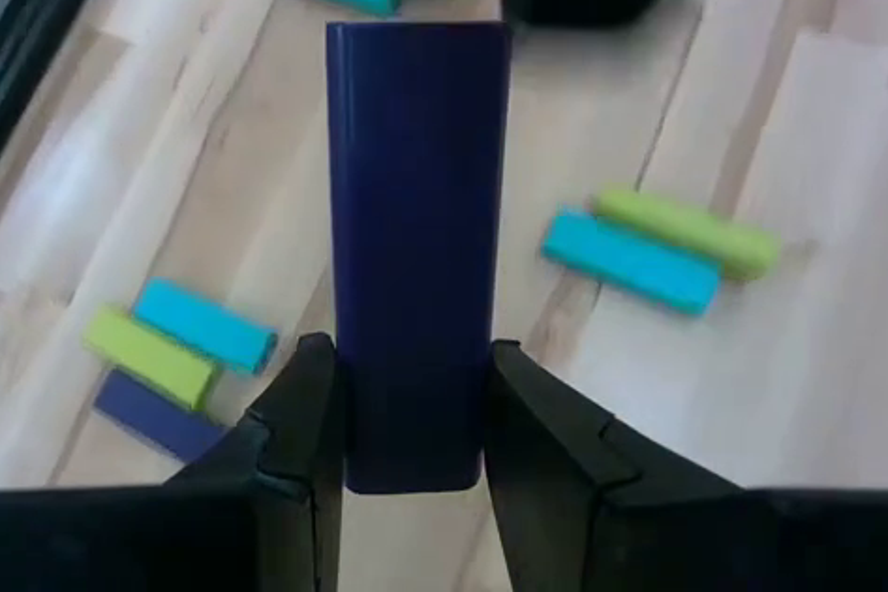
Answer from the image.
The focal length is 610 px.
Edge to edge, the dark purple block @ (412, 237) spans 1 inch.
Relative to the camera, the dark purple block @ (412, 237) sits at a depth of 3 inches.
